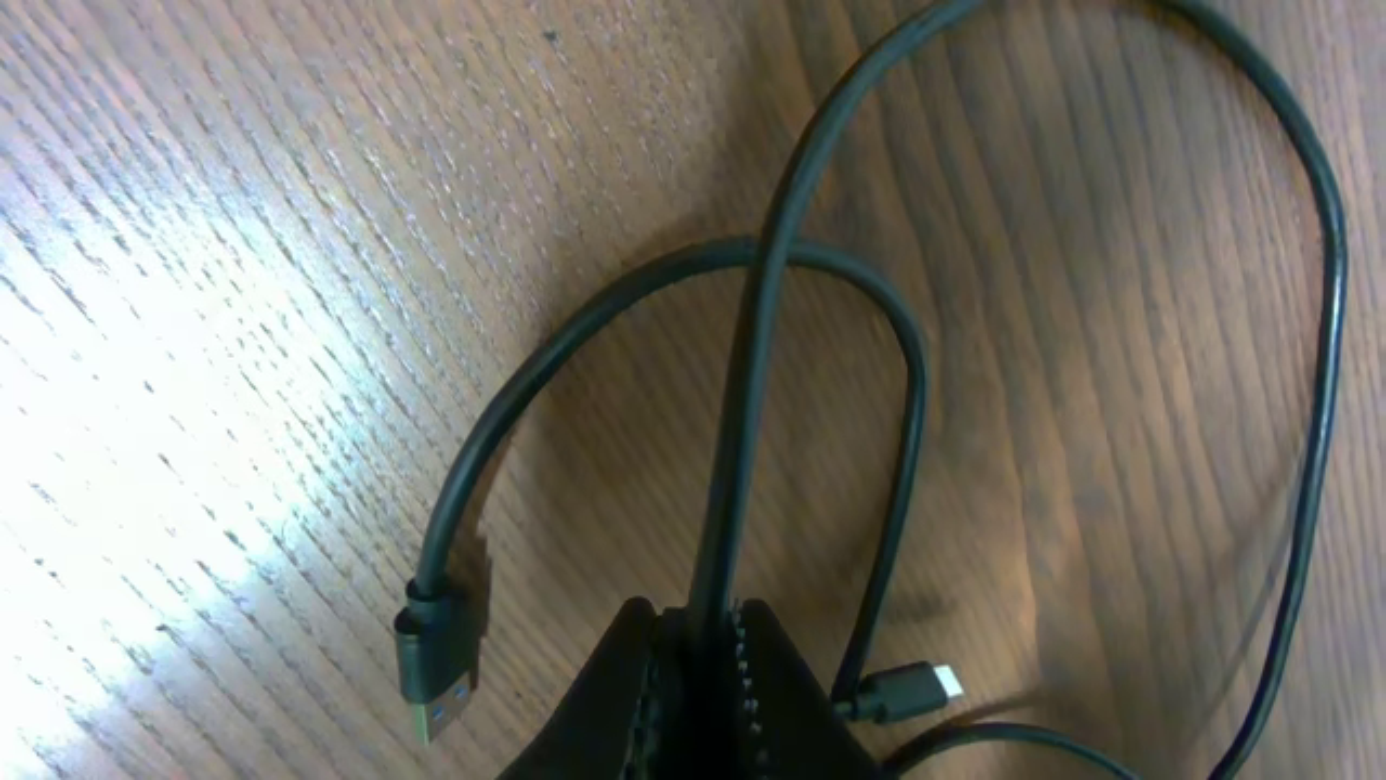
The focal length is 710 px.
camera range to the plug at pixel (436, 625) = 13.4 centimetres.
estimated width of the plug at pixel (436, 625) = 1.5 centimetres.
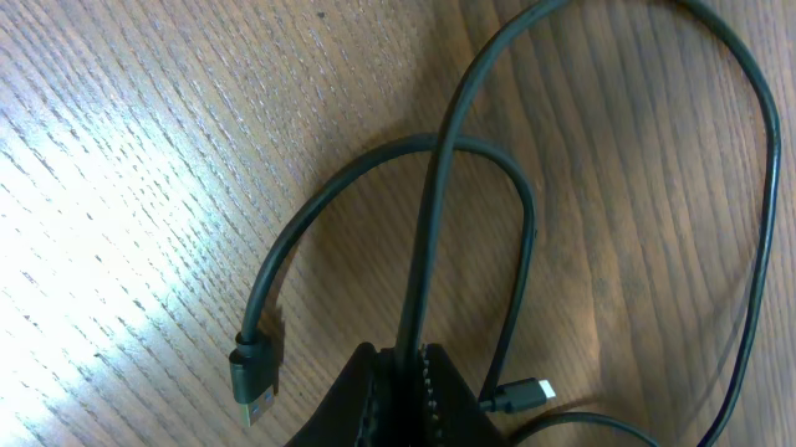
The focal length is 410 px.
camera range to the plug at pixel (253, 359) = 13.4 centimetres.
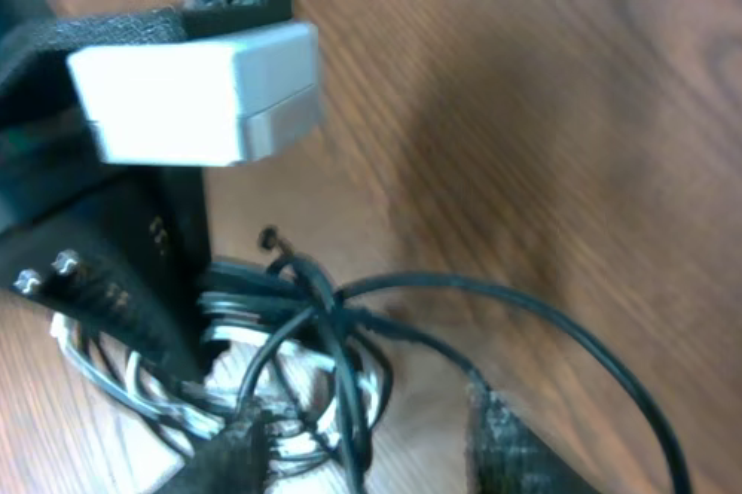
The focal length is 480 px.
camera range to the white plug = 9.6 centimetres.
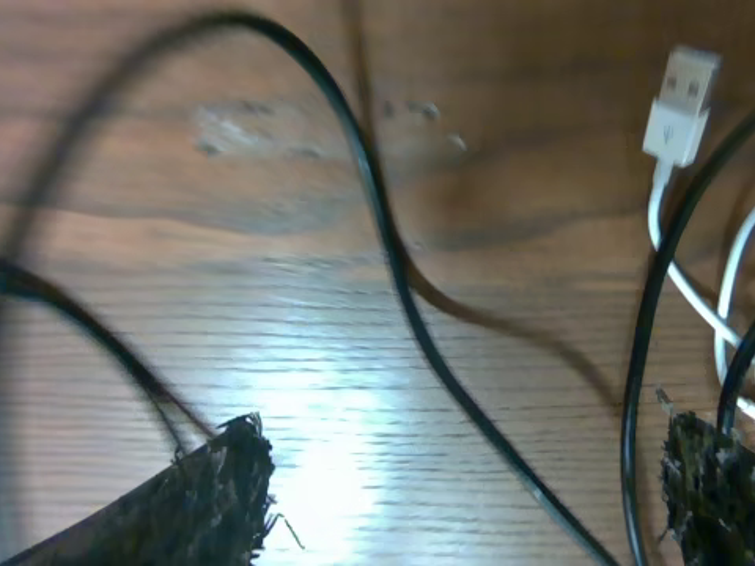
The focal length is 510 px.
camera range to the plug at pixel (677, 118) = 12.9 centimetres.
